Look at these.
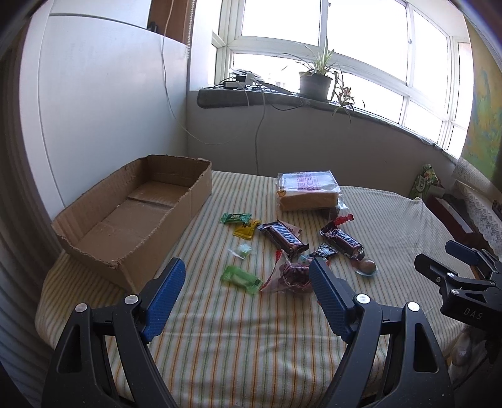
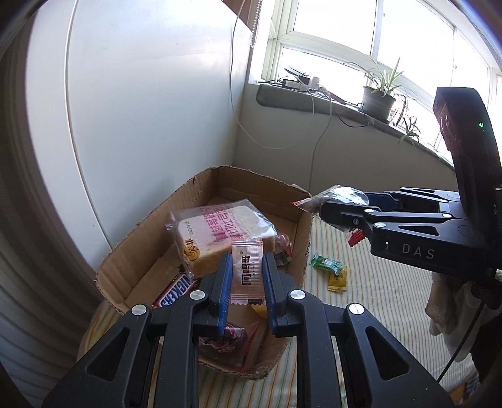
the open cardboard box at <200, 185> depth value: 290 mm
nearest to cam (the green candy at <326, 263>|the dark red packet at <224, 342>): The dark red packet
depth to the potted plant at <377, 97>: 492 mm
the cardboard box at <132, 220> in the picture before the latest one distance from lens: 275 mm
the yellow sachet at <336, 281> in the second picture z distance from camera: 227 mm
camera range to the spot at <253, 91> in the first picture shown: 623 mm
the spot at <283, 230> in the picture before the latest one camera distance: 269 mm
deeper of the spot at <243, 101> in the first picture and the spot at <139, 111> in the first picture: The spot at <243, 101> in the first picture
